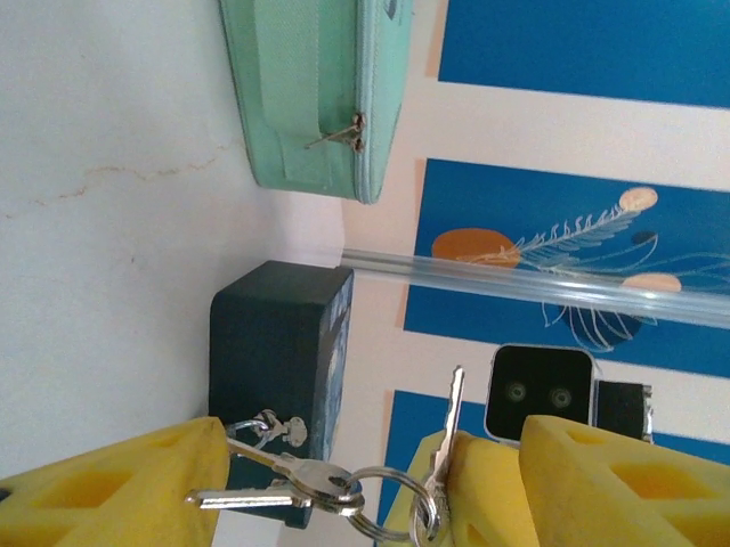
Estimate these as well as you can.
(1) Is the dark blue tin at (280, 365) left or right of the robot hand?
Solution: Left
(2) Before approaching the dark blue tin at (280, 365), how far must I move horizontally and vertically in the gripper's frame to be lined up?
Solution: Left by 0.058 m / down by 0.107 m
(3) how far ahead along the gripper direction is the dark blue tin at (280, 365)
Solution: Approx. 0.165 m
